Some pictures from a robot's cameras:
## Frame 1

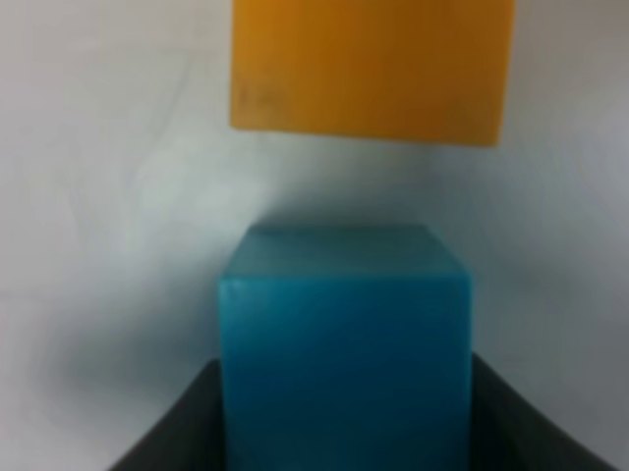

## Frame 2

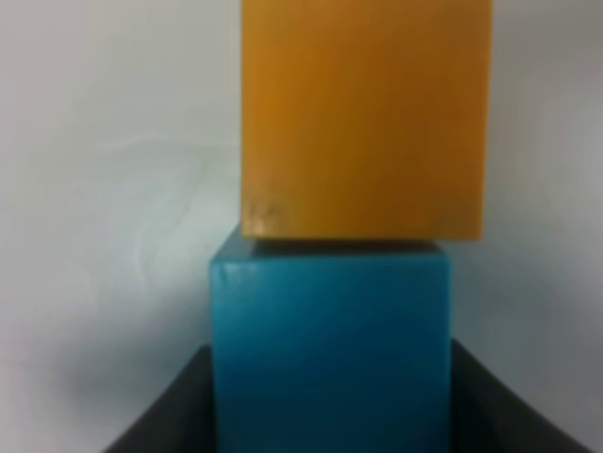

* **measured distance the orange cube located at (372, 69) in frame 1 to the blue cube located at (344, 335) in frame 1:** 4 centimetres
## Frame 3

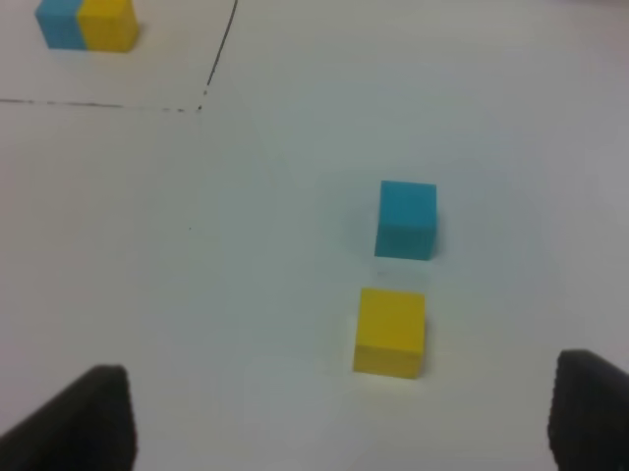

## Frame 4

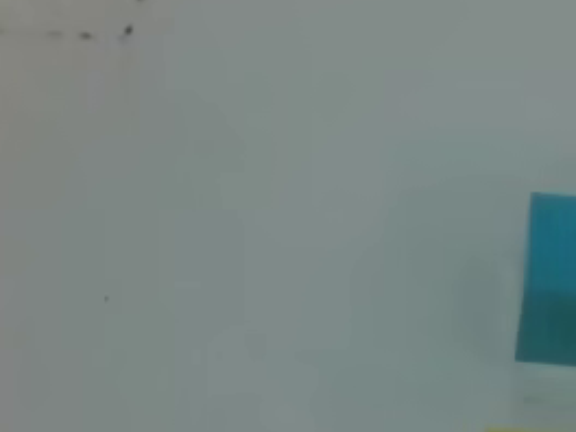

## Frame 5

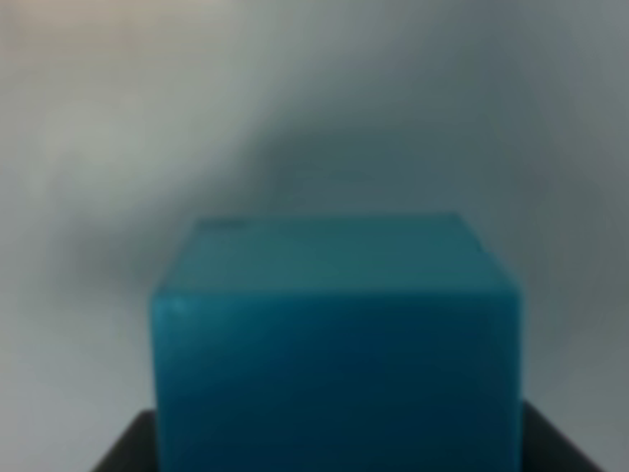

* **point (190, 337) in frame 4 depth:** 44 centimetres
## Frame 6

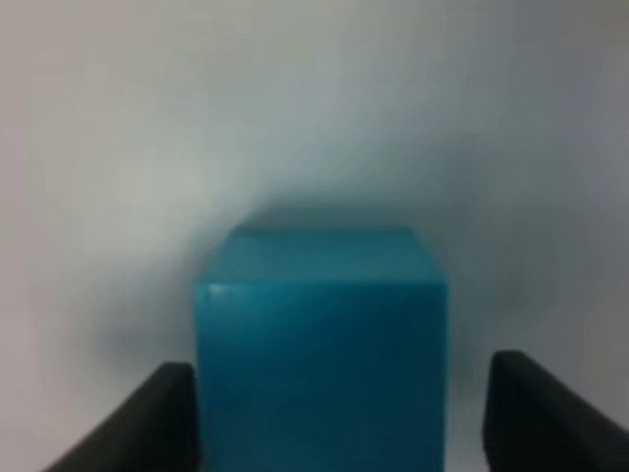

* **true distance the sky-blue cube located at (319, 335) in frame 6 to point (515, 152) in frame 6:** 6 centimetres
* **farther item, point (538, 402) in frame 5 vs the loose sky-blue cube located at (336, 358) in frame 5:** point (538, 402) in frame 5
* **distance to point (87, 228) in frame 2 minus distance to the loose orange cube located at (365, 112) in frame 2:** 3 centimetres
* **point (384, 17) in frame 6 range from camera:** 11 centimetres
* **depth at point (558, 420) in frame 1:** 10 centimetres
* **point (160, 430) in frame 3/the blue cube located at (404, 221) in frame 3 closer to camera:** point (160, 430) in frame 3
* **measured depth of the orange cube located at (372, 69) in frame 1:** 10 centimetres
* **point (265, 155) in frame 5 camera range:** 16 centimetres
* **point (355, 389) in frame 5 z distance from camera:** 10 centimetres
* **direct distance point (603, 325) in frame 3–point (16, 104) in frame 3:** 50 centimetres
